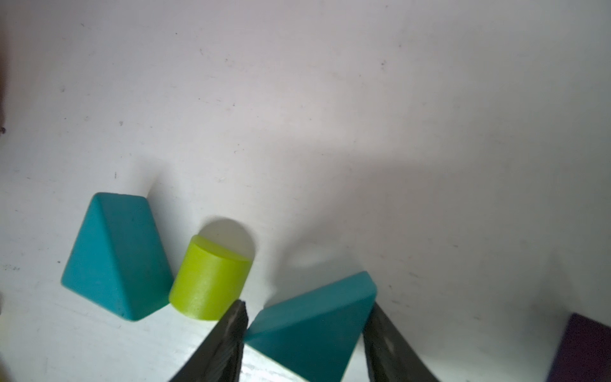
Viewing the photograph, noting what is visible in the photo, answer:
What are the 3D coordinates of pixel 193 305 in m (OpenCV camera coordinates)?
(-0.052, 0.051, 0.101)

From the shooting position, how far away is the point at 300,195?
4.61 inches

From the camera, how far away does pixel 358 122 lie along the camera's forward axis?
0.12 metres

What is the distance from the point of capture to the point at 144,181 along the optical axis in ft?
0.41

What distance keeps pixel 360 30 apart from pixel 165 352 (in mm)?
200

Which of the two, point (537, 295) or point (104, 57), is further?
point (104, 57)

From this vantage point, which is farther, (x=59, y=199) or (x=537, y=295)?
(x=59, y=199)

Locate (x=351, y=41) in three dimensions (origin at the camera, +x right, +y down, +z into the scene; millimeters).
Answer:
(28, -79, 123)

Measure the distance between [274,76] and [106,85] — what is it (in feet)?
0.35

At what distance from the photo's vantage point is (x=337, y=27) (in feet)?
0.41

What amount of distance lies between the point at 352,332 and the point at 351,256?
35 millimetres

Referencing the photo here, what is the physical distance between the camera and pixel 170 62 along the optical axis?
0.432 ft

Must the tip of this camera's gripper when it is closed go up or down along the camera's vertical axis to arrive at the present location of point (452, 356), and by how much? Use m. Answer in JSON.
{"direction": "down", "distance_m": 0.025}

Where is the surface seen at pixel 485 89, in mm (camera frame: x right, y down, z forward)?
(97, -50, 113)

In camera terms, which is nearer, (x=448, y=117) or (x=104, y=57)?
(x=448, y=117)

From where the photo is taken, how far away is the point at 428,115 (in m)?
0.12

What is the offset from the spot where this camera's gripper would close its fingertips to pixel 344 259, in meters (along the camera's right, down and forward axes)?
(0.021, -0.016, 0.018)

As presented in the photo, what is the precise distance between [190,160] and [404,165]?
12.0cm

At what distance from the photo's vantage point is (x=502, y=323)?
0.10m

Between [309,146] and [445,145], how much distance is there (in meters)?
0.07

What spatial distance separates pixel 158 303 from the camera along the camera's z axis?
104 millimetres

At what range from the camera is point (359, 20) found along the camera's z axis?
12.4cm

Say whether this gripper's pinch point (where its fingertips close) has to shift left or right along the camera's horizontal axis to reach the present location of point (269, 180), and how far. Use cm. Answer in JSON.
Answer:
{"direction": "left", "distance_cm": 1.9}

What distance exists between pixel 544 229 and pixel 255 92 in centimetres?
16.3

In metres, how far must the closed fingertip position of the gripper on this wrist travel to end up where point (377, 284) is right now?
0.04
